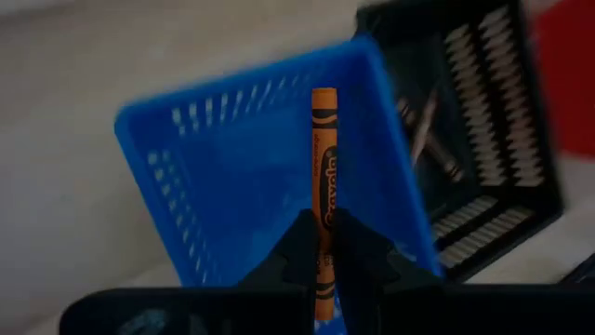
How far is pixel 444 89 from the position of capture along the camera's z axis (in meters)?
0.223

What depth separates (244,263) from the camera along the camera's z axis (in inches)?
7.19

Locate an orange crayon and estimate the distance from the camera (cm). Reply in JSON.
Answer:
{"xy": [323, 177], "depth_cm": 9.6}

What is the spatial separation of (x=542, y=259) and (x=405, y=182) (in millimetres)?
245

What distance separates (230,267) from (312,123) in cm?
12.0

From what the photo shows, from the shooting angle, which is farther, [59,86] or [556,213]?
[556,213]

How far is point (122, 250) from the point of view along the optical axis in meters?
0.162

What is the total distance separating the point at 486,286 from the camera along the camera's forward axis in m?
0.036

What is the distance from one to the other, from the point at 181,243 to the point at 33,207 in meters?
0.086

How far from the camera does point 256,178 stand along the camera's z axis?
0.182 meters

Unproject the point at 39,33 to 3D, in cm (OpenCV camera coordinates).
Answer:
(-12.3, -6.5, 14.2)

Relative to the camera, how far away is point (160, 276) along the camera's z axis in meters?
0.170

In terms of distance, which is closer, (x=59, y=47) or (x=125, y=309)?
(x=125, y=309)

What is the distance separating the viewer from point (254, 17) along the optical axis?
17.7 centimetres

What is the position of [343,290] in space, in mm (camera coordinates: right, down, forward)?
(12, 34, 84)

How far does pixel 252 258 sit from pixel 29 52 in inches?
6.05

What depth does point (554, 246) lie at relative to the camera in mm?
297

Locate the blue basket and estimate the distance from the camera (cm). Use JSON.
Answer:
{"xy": [242, 177], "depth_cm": 17.9}

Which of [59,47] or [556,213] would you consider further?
[556,213]
